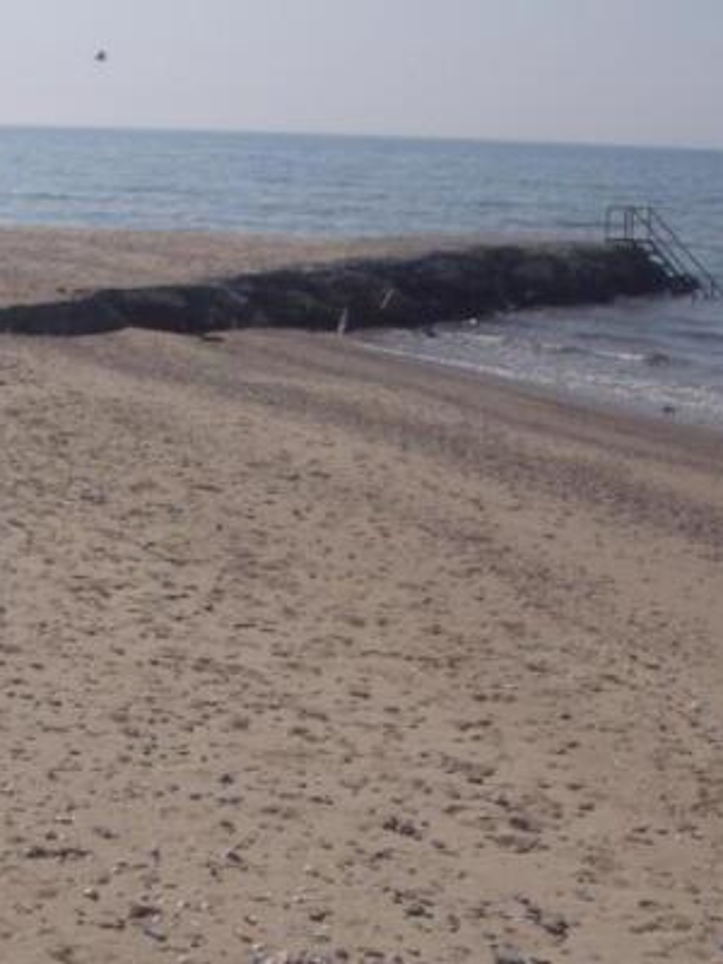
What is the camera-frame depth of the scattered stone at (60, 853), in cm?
566.4
